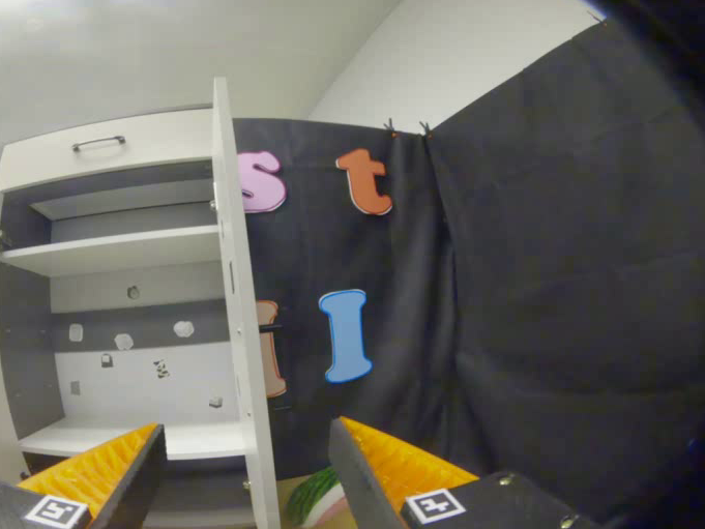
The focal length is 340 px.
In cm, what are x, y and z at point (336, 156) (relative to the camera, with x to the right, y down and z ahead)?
(-3.5, -43.9, 115.0)

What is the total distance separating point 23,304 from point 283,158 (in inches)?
36.13

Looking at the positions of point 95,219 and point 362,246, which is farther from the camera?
point 362,246

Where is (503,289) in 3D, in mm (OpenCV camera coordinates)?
(531, 82, 1062)

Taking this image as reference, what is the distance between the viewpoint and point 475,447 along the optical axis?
1.024m

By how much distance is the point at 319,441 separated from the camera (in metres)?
0.922

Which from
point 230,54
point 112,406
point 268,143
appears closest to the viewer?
point 112,406

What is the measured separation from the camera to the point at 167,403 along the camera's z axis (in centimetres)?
67.8

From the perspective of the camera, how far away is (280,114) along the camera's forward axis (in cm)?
264.7

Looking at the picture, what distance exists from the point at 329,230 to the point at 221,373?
594mm

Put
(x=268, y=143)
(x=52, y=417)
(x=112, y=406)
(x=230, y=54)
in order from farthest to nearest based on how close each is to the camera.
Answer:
(x=230, y=54) → (x=268, y=143) → (x=112, y=406) → (x=52, y=417)

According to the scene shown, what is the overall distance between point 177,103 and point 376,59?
153.4 cm

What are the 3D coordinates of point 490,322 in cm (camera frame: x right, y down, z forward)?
(50.2, 21.2, 109.5)

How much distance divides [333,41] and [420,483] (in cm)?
258.5

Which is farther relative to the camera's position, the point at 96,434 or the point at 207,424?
the point at 207,424

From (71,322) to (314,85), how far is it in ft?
8.446

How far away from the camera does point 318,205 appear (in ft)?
3.486

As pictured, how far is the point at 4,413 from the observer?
0.905ft

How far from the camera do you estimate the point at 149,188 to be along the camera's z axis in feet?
2.053

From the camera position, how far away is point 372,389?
40.32 inches

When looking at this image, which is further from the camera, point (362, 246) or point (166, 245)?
point (362, 246)

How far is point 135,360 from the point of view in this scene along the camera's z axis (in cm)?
66.6

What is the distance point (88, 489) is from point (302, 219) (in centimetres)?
100.3
